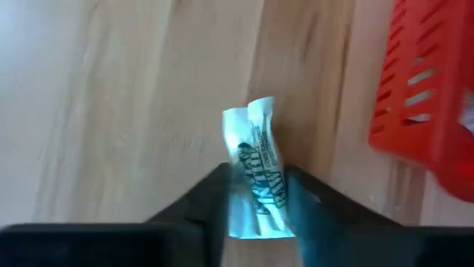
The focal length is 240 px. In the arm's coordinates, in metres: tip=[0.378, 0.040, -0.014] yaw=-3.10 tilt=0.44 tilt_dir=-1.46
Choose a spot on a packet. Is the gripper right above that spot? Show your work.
Packet: at (259, 222)
Where the gripper would land: (261, 177)
Gap right in the image ≈ -0.002 m
Gap up in the image ≈ -0.015 m
Image right, in the arm's axes = (cos(yaw), sin(yaw)) = (cos(-3.10), sin(-3.10)) = (-0.999, -0.042)
Image up, in the arm's axes = (-sin(yaw), cos(yaw)) = (0.042, -0.999)
Move = gap right × image right + gap up × image up = -0.002 × (-0.999, -0.042) + (-0.015) × (0.042, -0.999) = (0.001, 0.015) m
Target = tip + move = (0.378, 0.040) + (0.001, 0.015) = (0.379, 0.055) m
Distance to move = √(0.001² + 0.015²) = 0.015 m
Lined up (within 0.02 m)? 0.015 < 0.02, so yes
